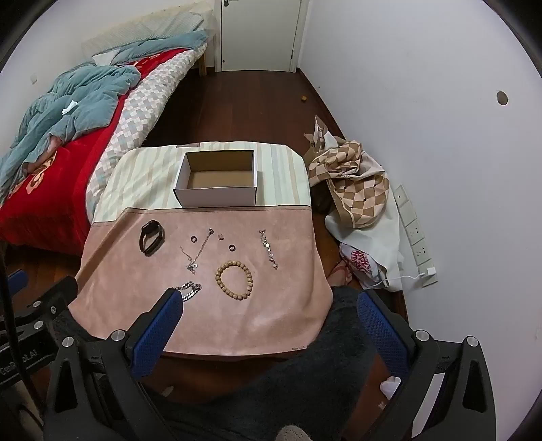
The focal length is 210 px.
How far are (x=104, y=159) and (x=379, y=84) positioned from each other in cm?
122.2

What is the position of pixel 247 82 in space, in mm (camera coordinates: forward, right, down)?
(1690, -222, -1468)

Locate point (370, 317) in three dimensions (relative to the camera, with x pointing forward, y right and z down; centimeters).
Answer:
(8.9, 5.0, 4.3)

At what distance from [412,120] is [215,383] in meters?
1.305

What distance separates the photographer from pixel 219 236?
1.427ft

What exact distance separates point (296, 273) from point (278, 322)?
10.6 cm

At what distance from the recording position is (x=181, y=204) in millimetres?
455

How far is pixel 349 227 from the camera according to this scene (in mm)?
802

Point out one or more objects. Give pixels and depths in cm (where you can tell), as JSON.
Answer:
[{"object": "box", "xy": [216, 179], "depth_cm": 50.9}, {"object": "power strip", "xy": [415, 233], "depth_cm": 70.6}, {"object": "bead bracelet", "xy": [234, 278]}, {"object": "chain bracelet", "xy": [190, 289]}]

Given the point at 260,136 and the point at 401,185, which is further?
the point at 260,136

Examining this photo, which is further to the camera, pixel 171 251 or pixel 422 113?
pixel 422 113

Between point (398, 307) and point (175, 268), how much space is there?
0.916 metres

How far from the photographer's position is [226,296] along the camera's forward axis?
0.383 meters

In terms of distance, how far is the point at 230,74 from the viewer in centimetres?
177.2

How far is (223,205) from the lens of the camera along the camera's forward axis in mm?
470

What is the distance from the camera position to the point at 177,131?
1248 mm

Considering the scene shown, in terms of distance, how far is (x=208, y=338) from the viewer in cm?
34.2

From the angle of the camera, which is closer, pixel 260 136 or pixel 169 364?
pixel 169 364
